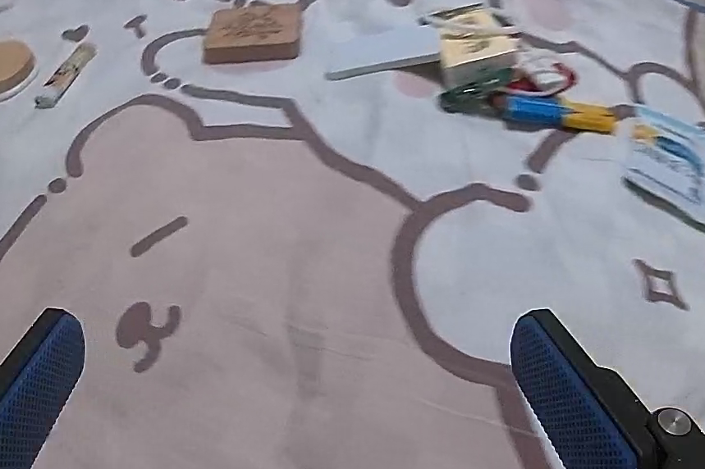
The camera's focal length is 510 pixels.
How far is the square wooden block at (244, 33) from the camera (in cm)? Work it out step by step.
Real span ≈ 7.5 cm
Opposite edges: (205, 36), (300, 29)
Span in the image = √((300 − 205)² + (36 − 29)²) = 95 px
Depth = focal length × real span ÷ span in the image = 510 × 7.5 ÷ 95 = 40.3 cm
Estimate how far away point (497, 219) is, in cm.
24.6
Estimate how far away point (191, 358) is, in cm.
20.8
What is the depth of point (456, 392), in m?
0.187
